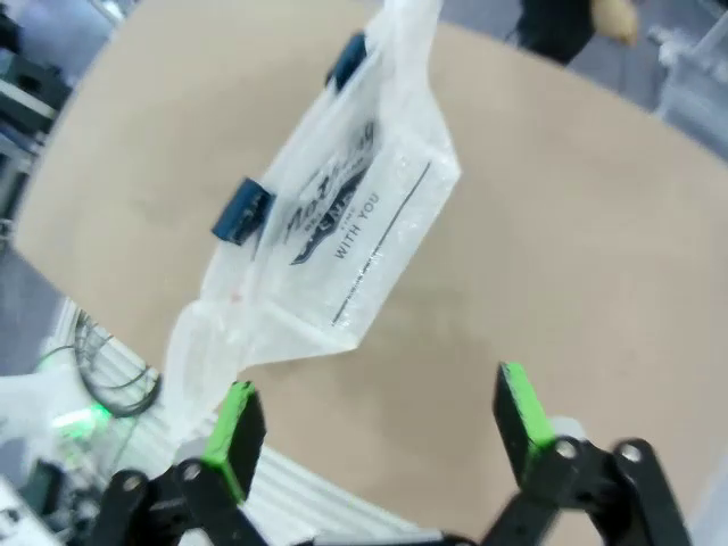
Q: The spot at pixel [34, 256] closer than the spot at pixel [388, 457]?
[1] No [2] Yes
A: 1
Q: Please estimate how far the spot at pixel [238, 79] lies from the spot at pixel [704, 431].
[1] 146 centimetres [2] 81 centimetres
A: 2
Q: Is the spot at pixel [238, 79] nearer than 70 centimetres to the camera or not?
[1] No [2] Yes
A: 2
